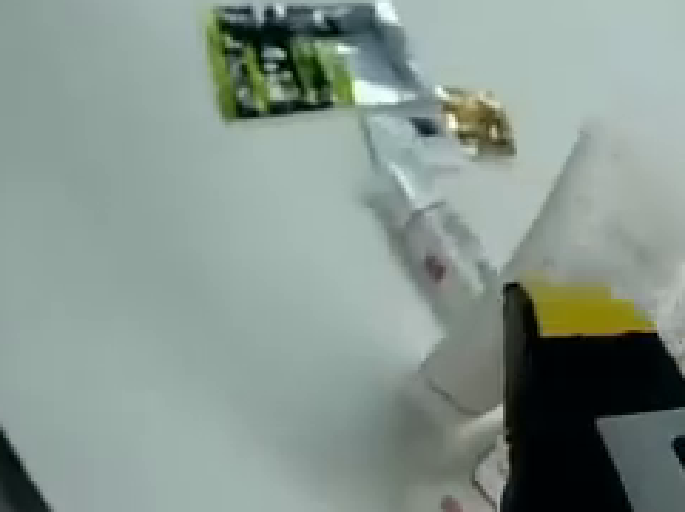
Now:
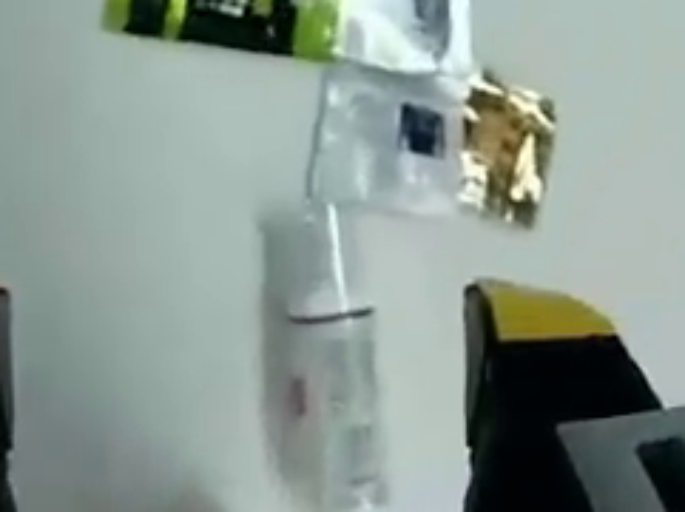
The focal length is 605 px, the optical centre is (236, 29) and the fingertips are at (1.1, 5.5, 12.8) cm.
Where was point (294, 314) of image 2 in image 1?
[403, 225]
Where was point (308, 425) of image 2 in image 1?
[447, 273]
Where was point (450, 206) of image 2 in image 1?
[460, 158]
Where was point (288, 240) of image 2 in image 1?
[385, 200]
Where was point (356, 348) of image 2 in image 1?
[447, 220]
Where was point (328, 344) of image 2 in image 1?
[434, 221]
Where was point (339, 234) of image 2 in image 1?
[406, 177]
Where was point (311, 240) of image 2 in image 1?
[396, 193]
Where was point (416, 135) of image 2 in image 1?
[424, 130]
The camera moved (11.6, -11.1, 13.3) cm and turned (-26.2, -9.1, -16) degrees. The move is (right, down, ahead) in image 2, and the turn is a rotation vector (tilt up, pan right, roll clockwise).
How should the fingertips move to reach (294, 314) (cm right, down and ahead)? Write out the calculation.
In image 1: (403, 225)
Lens distortion: significant, but it mostly cancels in the depth
With the camera's turn undone = (403, 225) rotated by (26.2, 9.1, 16) degrees = (476, -1)
Shift in y = -1 - 314 = -315 px
Pixels from centre = -1 - 29 = -30 px
Depth = (focal length * move down - pixels from centre * move ahead) / shift = (605 * (-11.1) - (-30) * 13.3) / (-315) = (-6715.5 - (-399)) / (-315) = -6316.5 / (-315) = 20.1 cm
Right of the camera ≈ 2.1 cm
Down from the camera ≈ 10.3 cm
From the fingertips = (right, down, depth) - fingertips = (2.1, 10.3, 20.1) - (1.1, 5.5, 12.8) = (1.0, 4.8, 7.3) cm
Between the fingers? no
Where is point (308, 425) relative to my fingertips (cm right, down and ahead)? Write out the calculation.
In image 1: (447, 273)
Lens distortion: significant, but it mostly cancels in the depth
With the camera's turn undone = (447, 273) rotated by (26.2, 9.1, 16) degrees = (499, 52)
Shift in y = 52 - 425 = -373 px
Pixels from centre = 52 - 29 = 23 px
Depth = (focal length * move down - pixels from centre * move ahead) / shift = (605 * (-11.1) - 23 * 13.3) / (-373) = (-6715.5 - 305.9) / (-373) = -7021.4 / (-373) = 18.8 cm
Right of the camera ≈ 2.7 cm
Down from the camera ≈ 14.7 cm
From the fingertips = (right, down, depth) - fingertips = (2.7, 14.7, 18.8) - (1.1, 5.5, 12.8) = (1.6, 9.2, 6.0) cm
Between the fingers? no
